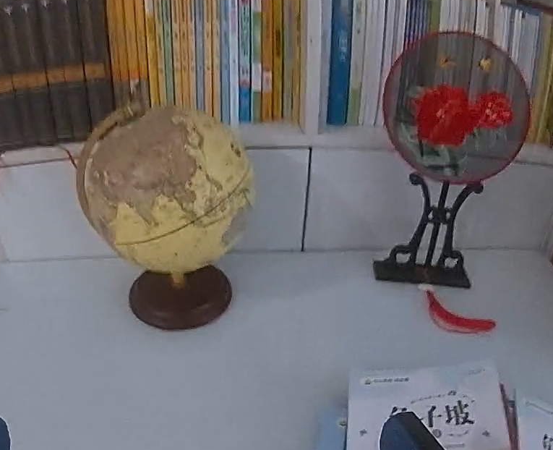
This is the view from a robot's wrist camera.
Work out how far point column 47, row 417 is from point column 177, row 207.
A) 267 mm
B) 127 mm
A
Work out how far point column 526, row 308 is from point column 509, row 179.
A) 209 mm
B) 444 mm
C) 99 mm
D) 47 mm
A
Work out how far point column 309, row 2 is from point column 227, row 121.
A) 1017 mm
B) 211 mm
C) 602 mm
D) 357 mm
B
Estimate depth: point column 227, row 121.
A) 165 mm
B) 626 mm
C) 85 mm
D) 321 mm
B
